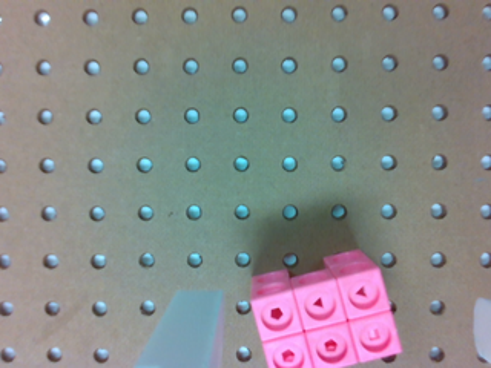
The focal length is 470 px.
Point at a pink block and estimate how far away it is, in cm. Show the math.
Location: (273, 302)
Edges: (254, 310), (294, 300)
Apparent size = sqrt((294 - 254)^2 + (310 - 300)^2) = 41 px
Real size: about 1.8 cm
Distance from the camera = focal length * real size / apparent size = 470 * 1.8 / 41 = 20.6 cm
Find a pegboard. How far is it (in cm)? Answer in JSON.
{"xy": [95, 149], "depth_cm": 24.5}
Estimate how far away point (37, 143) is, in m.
0.246
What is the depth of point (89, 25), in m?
0.242
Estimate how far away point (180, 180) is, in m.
0.245
